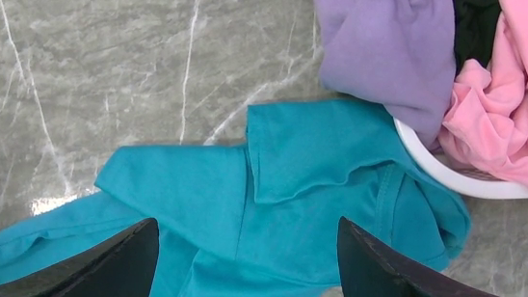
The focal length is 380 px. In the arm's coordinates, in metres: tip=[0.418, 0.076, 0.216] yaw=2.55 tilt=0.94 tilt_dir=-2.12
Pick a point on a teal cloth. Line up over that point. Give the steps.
Teal cloth: pixel (248, 214)
Where the gripper would land: (264, 216)
Error right in the image ≈ -0.013 m
Error up in the image ≈ 0.002 m
Image right, in the arm's axes = (cos(yaw), sin(yaw)) = (cos(2.55), sin(2.55)) = (-0.830, 0.558)
Image up, in the arm's axes = (-sin(yaw), cos(yaw)) = (-0.558, -0.830)
Move = error right · image right + error up · image up = -0.013 · (-0.830, 0.558) + 0.002 · (-0.558, -0.830) = (0.010, -0.009) m
New position = tip + move = (0.418, 0.076) + (0.010, -0.009) = (0.428, 0.067) m
Length of the move = √(0.010² + (-0.009)²) = 0.013 m
Already lined up (within 0.02 m)? 0.013 < 0.02, so yes
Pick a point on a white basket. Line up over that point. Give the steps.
White basket: pixel (475, 183)
Where the gripper would land: (264, 216)
Error right in the image ≈ 0.148 m
Error up in the image ≈ 0.025 m
Image right, in the arm's axes = (cos(yaw), sin(yaw)) = (cos(2.55), sin(2.55)) = (-0.830, 0.558)
Image up, in the arm's axes = (-sin(yaw), cos(yaw)) = (-0.558, -0.830)
Move = error right · image right + error up · image up = 0.148 · (-0.830, 0.558) + 0.025 · (-0.558, -0.830) = (-0.137, 0.062) m
New position = tip + move = (0.418, 0.076) + (-0.137, 0.062) = (0.281, 0.138) m
Length of the move = √((-0.137)² + 0.062²) = 0.150 m
Already lined up (within 0.02 m)? 0.150 ≥ 0.02, so no
